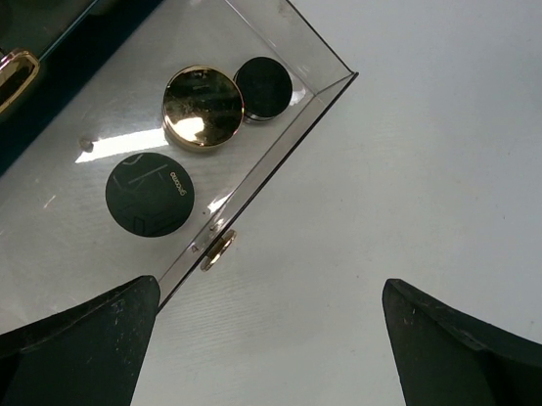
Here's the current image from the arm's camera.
<question>Euclidean distance to the gripper's fingertips: which is larger, that of the larger black compact at [148, 195] or that of the small black compact at [264, 89]? Name the object.</question>
<answer>the small black compact</answer>
<question>Is the gold handle at [3, 84] located left of the jaws in this frame?</question>
<answer>yes</answer>
<question>Image-space vertical direction needed to move the gold knob at [219, 248] onto the small black compact at [264, 89]: up or down?</question>
<answer>up</answer>
